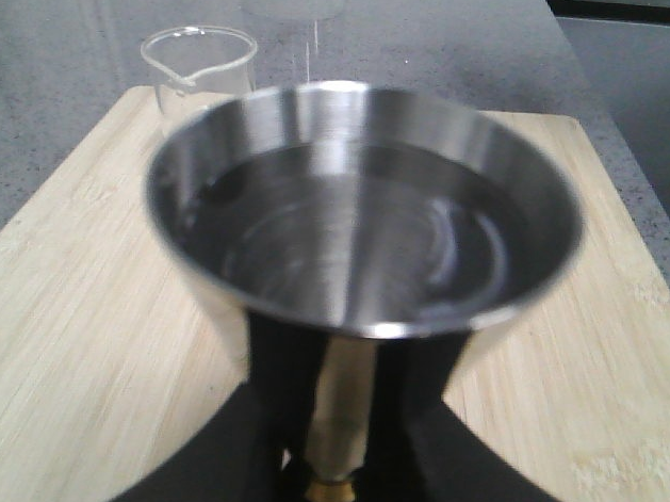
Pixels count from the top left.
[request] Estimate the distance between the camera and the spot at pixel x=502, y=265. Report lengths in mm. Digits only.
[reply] 103
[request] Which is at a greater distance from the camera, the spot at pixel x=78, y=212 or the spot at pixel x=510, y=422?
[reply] spot at pixel x=78, y=212
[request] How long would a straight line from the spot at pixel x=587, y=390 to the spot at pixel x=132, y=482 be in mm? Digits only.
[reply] 143
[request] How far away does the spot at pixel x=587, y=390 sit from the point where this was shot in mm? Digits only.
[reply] 177
